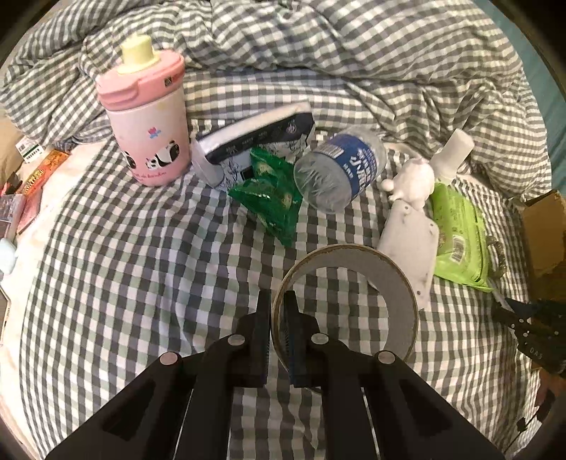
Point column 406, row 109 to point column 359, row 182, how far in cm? 19.8 centimeters
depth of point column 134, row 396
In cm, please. 4.2 centimeters
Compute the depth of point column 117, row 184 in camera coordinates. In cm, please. 20.4 centimeters
